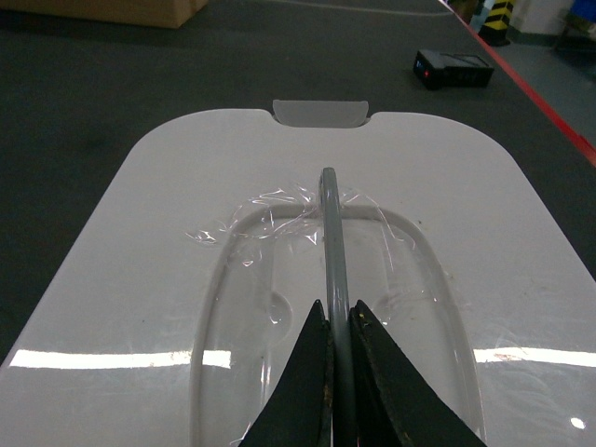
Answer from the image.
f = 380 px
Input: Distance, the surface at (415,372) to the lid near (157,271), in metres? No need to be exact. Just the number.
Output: 0.11
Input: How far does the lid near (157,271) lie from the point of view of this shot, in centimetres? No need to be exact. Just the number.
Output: 15
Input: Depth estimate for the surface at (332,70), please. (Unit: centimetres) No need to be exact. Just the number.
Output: 79
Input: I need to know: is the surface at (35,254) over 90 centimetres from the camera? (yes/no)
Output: No
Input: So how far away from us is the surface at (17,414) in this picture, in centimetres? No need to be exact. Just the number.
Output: 11
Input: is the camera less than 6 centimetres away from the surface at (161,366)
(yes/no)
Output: No
